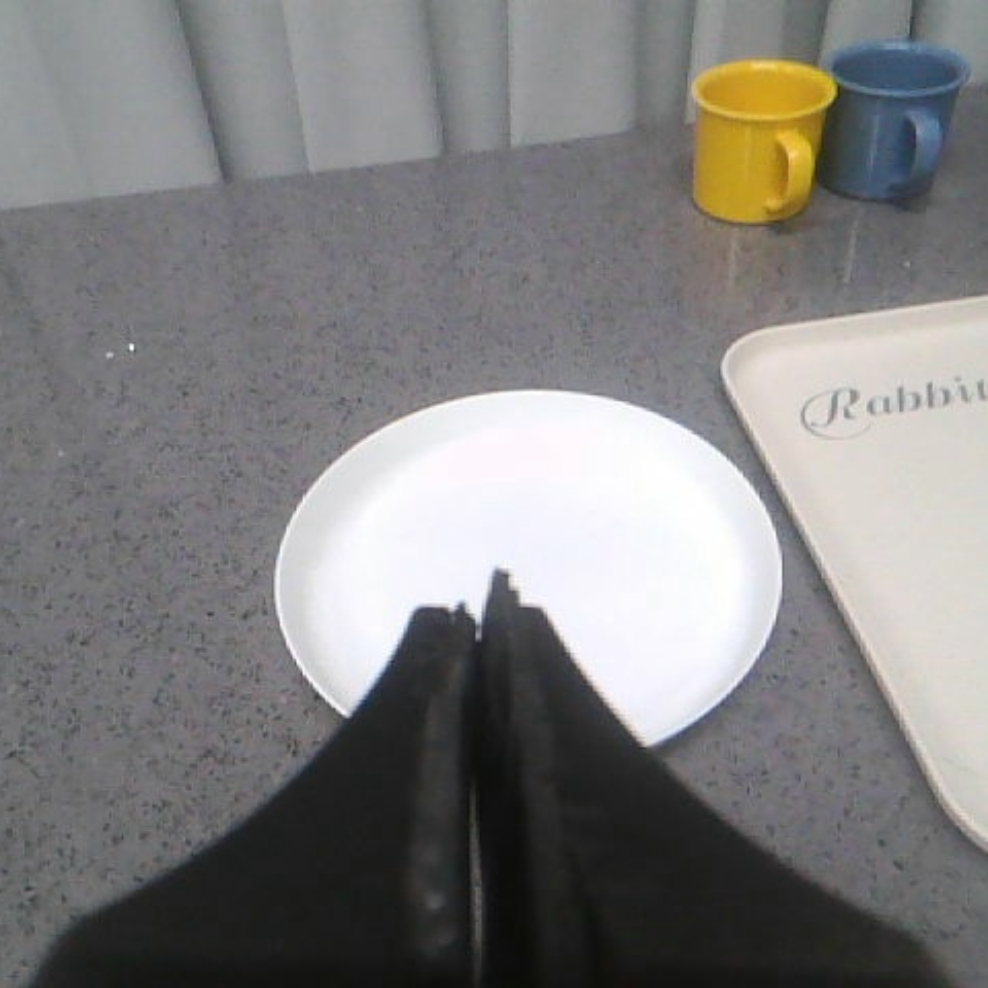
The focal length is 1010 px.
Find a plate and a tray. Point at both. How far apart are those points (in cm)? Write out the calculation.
Plate: at (626, 530), depth ≈ 40.8 cm
Tray: at (949, 447), depth ≈ 42.0 cm
Difference in the image plane ≈ 13.9 cm
Depth difference = 42.0 - 40.8 = 1.2 cm
Distance = sqrt(difference in the image plane^2 + depth difference^2) = sqrt(13.9^2 + 1.2^2) = 14.0 cm
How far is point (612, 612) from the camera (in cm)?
37.7
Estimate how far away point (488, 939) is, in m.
0.094
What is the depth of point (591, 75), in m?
0.651
